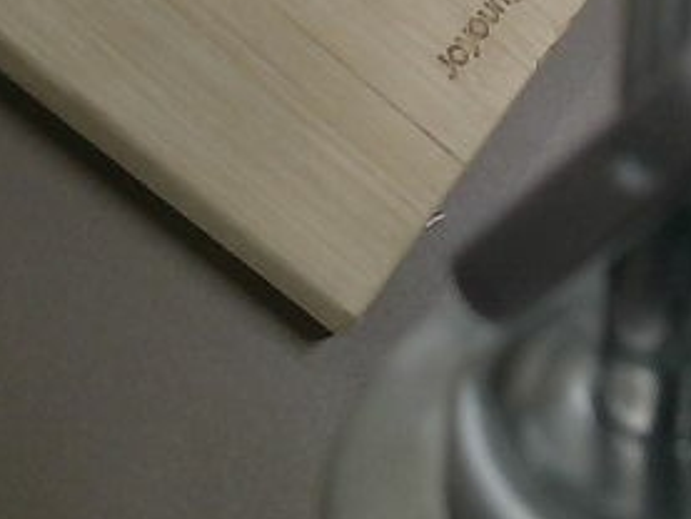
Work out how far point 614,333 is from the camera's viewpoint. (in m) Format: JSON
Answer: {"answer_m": 0.152}
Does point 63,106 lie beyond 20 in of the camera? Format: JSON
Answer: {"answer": false}
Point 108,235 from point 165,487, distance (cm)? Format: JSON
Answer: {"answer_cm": 7.0}
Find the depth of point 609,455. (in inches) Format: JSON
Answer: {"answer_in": 6.1}
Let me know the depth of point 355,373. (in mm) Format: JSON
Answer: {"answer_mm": 343}
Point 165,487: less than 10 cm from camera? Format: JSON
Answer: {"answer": false}
